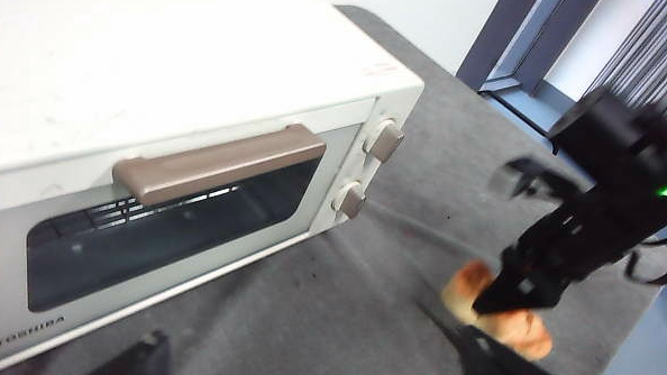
jaw alignment to the oven at [161, 118] (m; count right and down as positive) ... [-0.084, -0.027]
gripper lateral delta to the bread at [518, 331] (m; positive means right) ... 0.186
jaw tips to the bread at [518, 331] forward along the gripper's axis (m) ... 0.303
forward reach from fingertips to the oven at [161, 118] (m) ... 0.170
